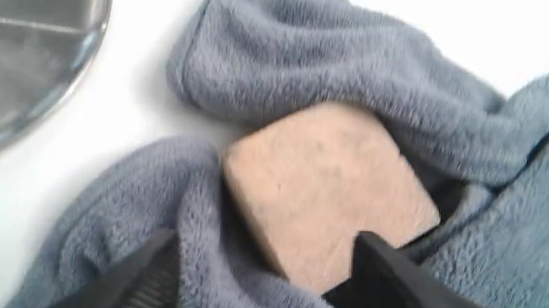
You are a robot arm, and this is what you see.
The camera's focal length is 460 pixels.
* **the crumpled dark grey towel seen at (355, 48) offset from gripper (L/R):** right 50 mm
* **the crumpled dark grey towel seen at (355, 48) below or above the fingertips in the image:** above
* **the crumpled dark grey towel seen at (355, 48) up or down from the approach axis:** up
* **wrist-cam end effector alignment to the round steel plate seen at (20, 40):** left 158 mm; up 41 mm
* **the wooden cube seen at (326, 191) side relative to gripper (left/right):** right
